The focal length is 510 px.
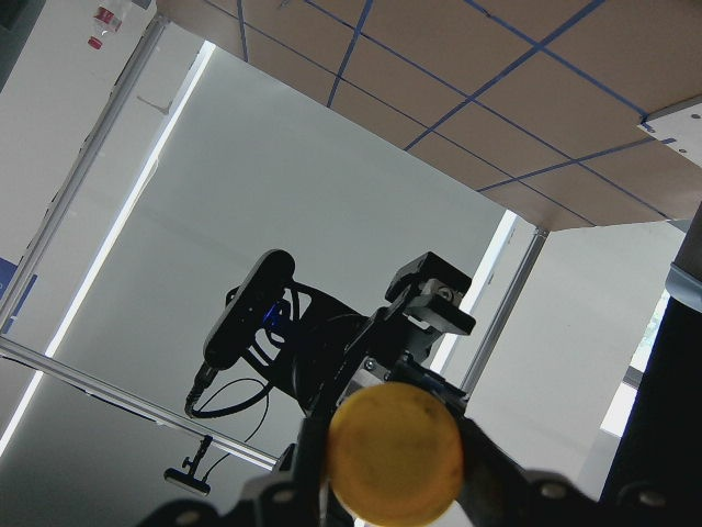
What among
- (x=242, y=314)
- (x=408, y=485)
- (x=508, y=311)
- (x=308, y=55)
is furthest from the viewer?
(x=508, y=311)

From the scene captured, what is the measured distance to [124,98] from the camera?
4.213 ft

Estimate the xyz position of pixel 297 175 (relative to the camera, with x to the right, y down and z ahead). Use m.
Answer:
(-0.249, -0.396, 2.284)

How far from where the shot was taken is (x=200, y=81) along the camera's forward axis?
2.18 meters

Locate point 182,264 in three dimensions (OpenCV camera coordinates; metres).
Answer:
(-0.753, 0.002, 2.250)

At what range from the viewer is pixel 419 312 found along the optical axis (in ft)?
0.79

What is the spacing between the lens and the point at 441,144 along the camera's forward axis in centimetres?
122.2

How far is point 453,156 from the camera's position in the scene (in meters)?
1.26

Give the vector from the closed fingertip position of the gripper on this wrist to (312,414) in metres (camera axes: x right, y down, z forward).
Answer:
(-0.033, 0.022, 0.108)

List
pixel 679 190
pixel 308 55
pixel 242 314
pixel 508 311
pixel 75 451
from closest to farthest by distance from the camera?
pixel 242 314 < pixel 679 190 < pixel 308 55 < pixel 508 311 < pixel 75 451

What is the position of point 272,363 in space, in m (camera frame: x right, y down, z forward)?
(-0.050, 0.062, 0.314)

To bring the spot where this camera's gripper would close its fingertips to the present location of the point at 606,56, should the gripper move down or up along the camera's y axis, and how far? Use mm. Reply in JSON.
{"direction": "up", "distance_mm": 324}

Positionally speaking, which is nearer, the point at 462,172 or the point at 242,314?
the point at 242,314

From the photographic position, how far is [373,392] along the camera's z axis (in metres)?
0.15

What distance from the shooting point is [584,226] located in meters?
1.29

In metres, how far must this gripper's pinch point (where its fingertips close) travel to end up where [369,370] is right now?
0.11

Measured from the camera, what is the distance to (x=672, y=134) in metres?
0.73

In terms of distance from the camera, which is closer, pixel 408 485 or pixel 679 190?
pixel 408 485

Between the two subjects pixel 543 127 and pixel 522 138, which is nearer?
pixel 543 127

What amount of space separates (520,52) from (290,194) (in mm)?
1643

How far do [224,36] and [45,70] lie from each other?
1.46 metres

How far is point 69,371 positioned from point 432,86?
1172 millimetres

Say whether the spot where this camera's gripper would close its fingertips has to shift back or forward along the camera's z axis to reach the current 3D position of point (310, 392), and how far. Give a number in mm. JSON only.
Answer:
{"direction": "forward", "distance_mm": 142}

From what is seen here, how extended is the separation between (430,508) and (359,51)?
0.96 metres

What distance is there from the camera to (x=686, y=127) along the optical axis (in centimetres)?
69.6

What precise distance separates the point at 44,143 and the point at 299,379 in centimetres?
243.7

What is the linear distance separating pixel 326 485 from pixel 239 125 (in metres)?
2.24
